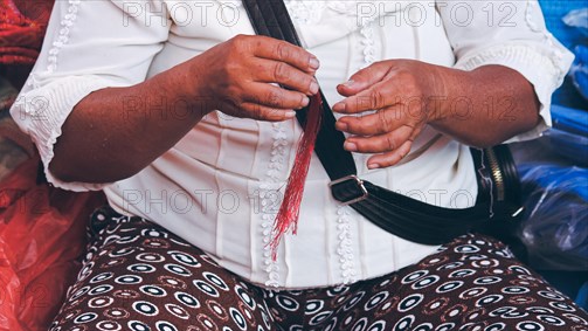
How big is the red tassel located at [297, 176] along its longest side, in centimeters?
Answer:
about 19 centimetres
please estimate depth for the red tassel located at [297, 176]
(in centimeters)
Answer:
about 162 centimetres
